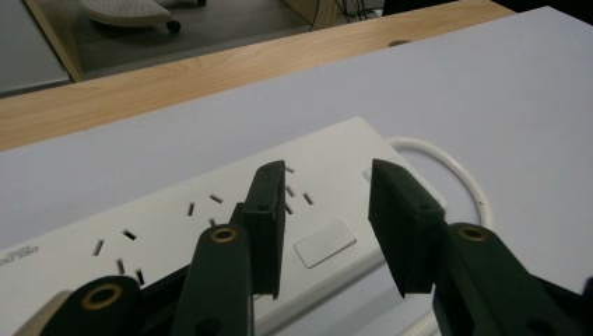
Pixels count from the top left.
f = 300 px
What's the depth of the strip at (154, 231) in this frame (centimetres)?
The camera is 14.8 cm from the strip at (154, 231).
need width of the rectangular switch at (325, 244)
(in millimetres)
roughly 13 mm
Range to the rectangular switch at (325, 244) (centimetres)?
That's 14.9 cm.
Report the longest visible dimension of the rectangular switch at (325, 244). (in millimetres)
I'd put the rectangular switch at (325, 244) at 30 mm.
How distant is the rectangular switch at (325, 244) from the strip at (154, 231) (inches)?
I'd say 3.3 in.
